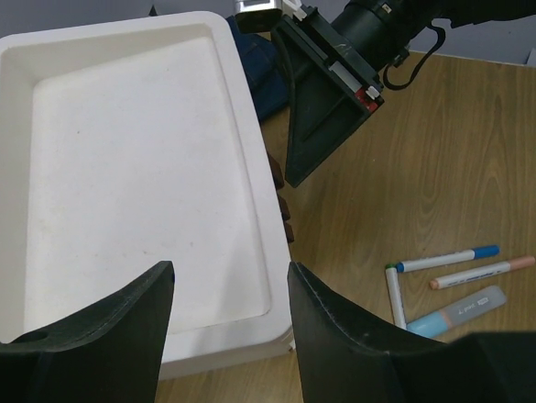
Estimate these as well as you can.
[INFO] the blue-capped marker at x=486, y=251 left-right relation to gripper: Right.
[INFO] the blue-capped marker at x=486, y=251 z distance from camera: 0.43 m.
